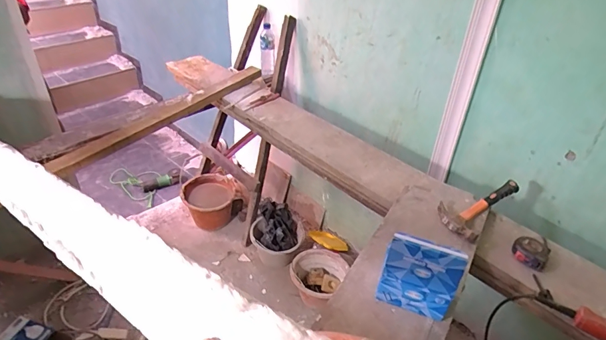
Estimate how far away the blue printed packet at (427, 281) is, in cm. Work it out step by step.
Opposite edges: (384, 259), (458, 286)
Physical size: about 14.1 cm
Apparent size = sqrt((458 - 384)^2 + (286 - 259)^2) = 79 px
Focal length: about 380 px
Depth = focal length * physical size / apparent size = 380 * 14.1 / 79 = 67.8 cm
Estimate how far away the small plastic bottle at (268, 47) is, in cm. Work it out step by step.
Opposite edges: (266, 22), (269, 78)
Physical size: about 25.7 cm
Apparent size = sqrt((269 - 266)^2 + (78 - 22)^2) = 56 px
Depth = focal length * physical size / apparent size = 380 * 25.7 / 56 = 174.4 cm
